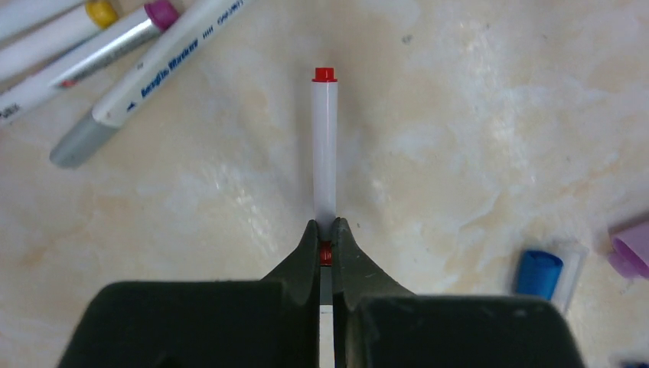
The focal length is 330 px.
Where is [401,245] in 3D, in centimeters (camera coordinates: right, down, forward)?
(3.6, 3.1, 16.8)

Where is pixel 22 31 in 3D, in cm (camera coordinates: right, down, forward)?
(-12.5, -6.2, 13.3)

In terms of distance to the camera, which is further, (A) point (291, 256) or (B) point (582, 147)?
(B) point (582, 147)

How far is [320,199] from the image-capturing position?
0.141 meters

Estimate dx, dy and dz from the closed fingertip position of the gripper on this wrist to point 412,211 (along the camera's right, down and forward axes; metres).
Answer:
(0.040, -0.006, 0.012)

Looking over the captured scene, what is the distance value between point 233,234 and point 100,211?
0.065 m

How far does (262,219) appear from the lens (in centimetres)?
16.2

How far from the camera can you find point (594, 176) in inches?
6.11

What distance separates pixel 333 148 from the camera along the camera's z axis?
0.132 m

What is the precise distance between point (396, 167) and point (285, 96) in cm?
5.9

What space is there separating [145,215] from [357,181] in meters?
0.105

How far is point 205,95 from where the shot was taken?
14.1 centimetres

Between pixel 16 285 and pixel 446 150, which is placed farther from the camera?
pixel 16 285

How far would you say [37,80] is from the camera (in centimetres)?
13.2

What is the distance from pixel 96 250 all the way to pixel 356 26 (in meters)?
0.167

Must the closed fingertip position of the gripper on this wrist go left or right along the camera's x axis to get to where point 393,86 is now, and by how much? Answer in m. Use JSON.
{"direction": "right", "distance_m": 0.027}

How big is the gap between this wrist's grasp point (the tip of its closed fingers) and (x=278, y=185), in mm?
31

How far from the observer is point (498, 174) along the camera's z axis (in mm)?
155

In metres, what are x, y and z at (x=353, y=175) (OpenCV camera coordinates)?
(0.011, -0.004, 0.154)

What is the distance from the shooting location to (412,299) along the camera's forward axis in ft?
0.113

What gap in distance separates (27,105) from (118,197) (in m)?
0.051

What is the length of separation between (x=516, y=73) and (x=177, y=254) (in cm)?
18.1

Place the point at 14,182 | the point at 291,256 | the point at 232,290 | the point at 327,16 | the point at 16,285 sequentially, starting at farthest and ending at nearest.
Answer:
the point at 16,285
the point at 14,182
the point at 327,16
the point at 291,256
the point at 232,290

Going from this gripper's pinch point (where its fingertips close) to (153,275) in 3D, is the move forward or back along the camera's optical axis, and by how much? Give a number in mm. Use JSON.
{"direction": "forward", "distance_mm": 24}

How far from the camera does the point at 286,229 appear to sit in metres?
0.164

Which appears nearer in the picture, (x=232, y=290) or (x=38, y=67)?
(x=232, y=290)

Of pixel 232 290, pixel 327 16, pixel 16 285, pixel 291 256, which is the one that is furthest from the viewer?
pixel 16 285
